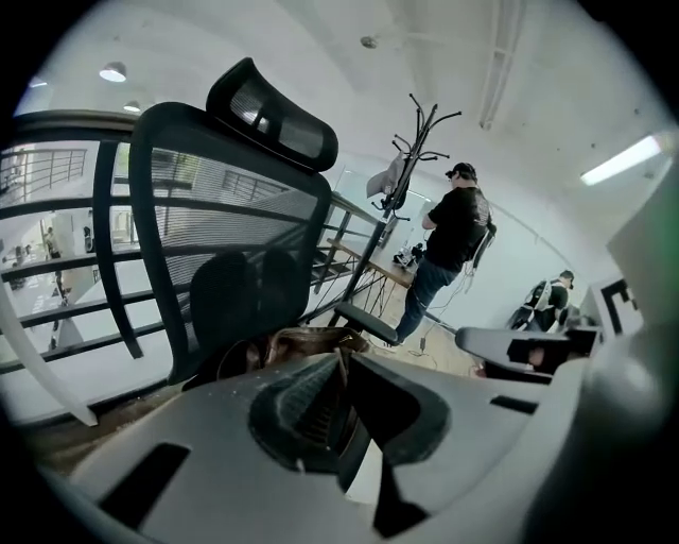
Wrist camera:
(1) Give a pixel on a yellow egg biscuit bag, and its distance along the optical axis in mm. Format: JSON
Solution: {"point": null, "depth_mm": null}
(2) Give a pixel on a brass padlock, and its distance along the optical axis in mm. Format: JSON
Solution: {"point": null, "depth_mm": null}
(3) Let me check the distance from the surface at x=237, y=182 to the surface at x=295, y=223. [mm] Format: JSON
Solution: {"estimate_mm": 193}
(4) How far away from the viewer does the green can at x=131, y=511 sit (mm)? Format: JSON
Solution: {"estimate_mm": null}
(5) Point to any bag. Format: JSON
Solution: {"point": [308, 342]}
